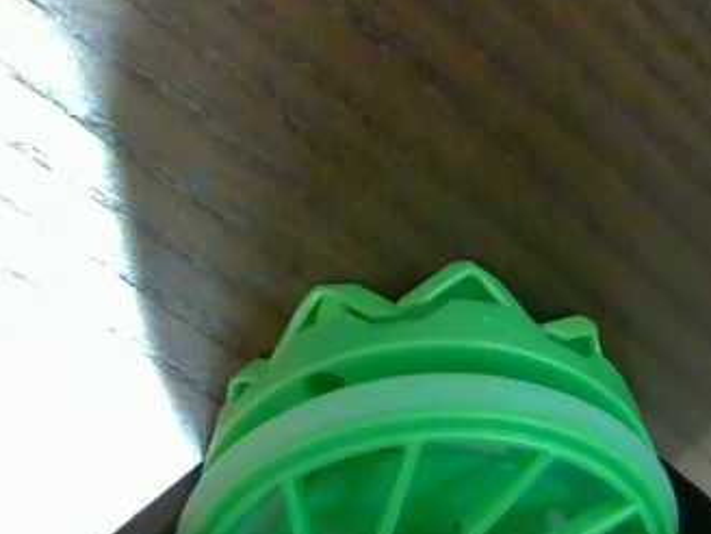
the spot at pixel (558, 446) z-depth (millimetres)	66
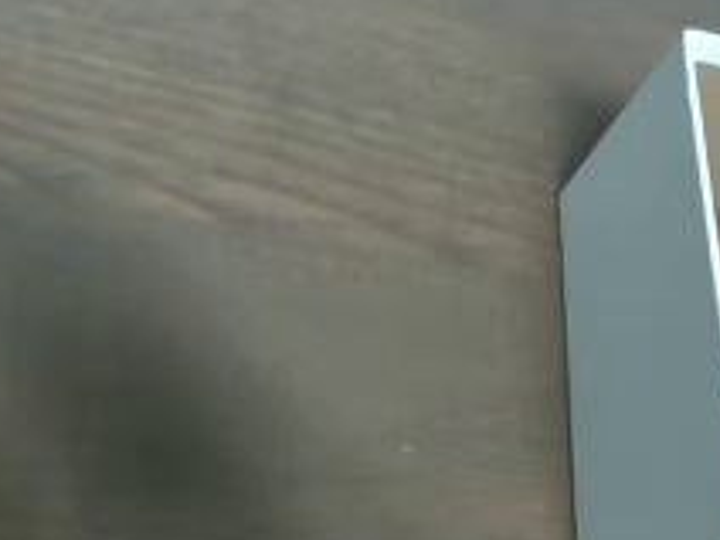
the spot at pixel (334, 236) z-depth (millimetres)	432
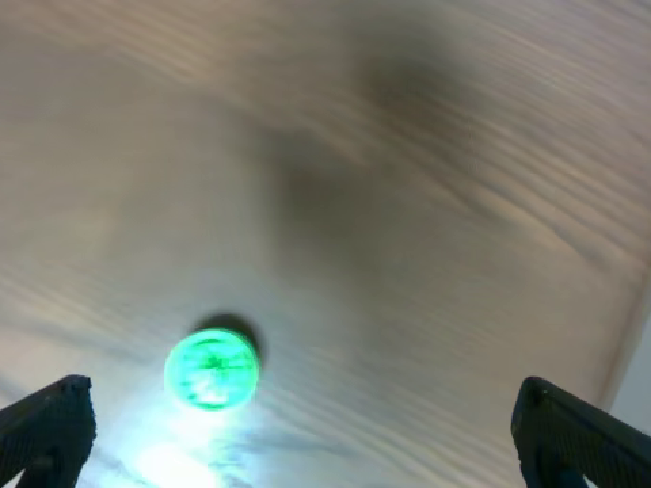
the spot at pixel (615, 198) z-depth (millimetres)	332
